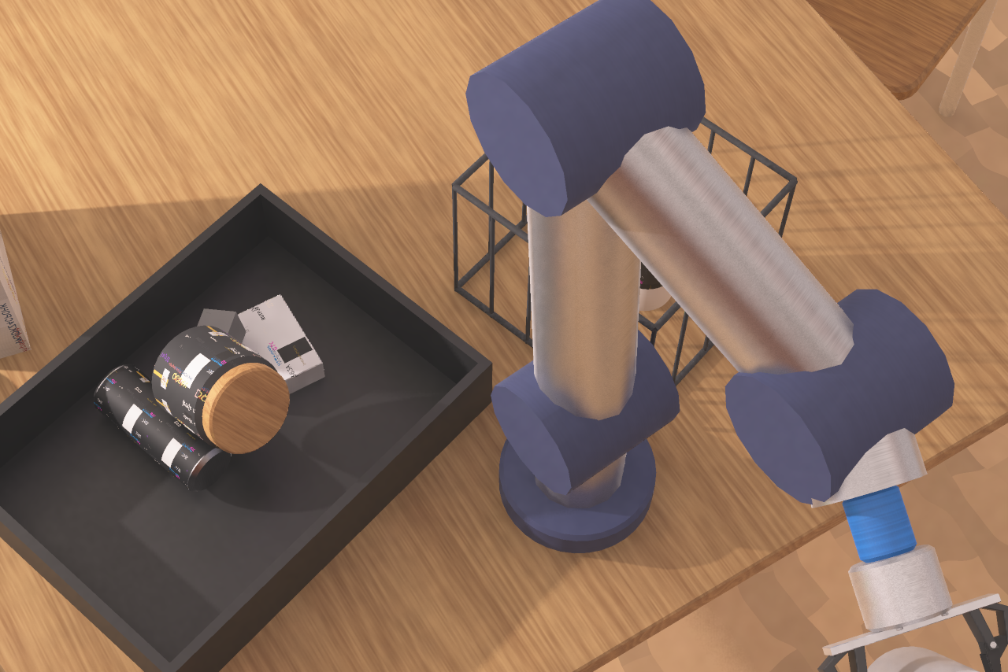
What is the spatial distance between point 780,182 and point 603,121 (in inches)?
27.93

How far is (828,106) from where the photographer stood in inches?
71.75

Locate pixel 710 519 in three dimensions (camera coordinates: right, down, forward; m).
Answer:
(0.189, 0.168, 1.578)

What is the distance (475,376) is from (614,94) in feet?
1.69

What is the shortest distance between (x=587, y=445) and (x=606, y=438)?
0.063 feet

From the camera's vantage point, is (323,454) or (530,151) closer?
(530,151)

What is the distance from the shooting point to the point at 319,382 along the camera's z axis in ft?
5.39

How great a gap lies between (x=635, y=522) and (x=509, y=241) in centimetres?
33.8

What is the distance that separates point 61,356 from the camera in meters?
1.57

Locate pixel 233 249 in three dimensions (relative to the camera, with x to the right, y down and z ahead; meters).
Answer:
(-0.264, -0.084, 1.688)

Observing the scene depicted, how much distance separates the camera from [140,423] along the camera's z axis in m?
1.56

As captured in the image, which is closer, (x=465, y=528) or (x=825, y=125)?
(x=465, y=528)

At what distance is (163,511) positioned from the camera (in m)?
1.57

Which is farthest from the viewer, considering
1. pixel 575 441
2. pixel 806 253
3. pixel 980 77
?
pixel 980 77

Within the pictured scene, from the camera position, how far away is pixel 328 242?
5.370 feet

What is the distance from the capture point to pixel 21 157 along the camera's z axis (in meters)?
1.77

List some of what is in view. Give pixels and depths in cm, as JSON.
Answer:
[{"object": "jar", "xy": [220, 389], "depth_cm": 146.5}]

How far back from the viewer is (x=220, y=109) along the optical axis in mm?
1810
